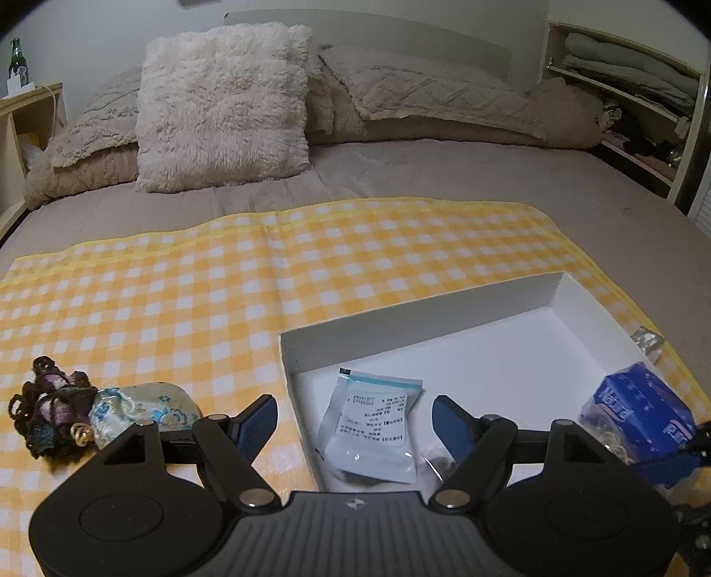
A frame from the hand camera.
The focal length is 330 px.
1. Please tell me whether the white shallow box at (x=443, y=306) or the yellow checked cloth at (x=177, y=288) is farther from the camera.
yellow checked cloth
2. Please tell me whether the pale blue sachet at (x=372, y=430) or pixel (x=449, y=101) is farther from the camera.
pixel (x=449, y=101)
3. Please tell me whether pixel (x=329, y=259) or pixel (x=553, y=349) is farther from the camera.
pixel (x=329, y=259)
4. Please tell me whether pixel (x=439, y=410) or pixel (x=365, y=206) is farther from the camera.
pixel (x=365, y=206)
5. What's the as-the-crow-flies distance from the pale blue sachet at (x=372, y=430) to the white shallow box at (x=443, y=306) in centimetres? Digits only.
12.8
